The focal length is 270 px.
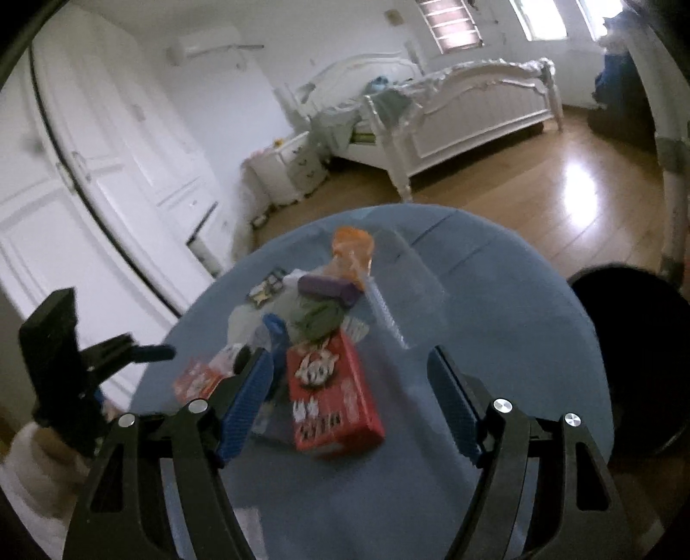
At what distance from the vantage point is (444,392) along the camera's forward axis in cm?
8.8

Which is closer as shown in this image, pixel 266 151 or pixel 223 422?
pixel 223 422

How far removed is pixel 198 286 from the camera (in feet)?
3.156

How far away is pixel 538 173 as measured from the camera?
4.001 ft

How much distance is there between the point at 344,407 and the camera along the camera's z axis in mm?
147

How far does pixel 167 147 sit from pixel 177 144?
22.4 cm

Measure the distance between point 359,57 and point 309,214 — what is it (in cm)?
233.1

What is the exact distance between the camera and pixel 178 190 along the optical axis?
1.164 meters

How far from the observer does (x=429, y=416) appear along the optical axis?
0.488ft

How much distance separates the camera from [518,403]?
12.2 cm

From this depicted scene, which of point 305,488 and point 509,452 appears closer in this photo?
point 509,452

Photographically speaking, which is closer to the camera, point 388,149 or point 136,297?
point 136,297

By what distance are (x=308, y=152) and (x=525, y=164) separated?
1986mm

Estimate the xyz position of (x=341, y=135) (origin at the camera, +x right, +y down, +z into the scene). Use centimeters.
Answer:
(-4.5, -130.8, 203.7)

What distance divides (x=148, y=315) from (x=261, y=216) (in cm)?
200.2

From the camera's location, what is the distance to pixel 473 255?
222 mm

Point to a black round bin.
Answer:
[638,357]

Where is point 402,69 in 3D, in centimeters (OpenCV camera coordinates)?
(72.7, -285.4, 257.7)
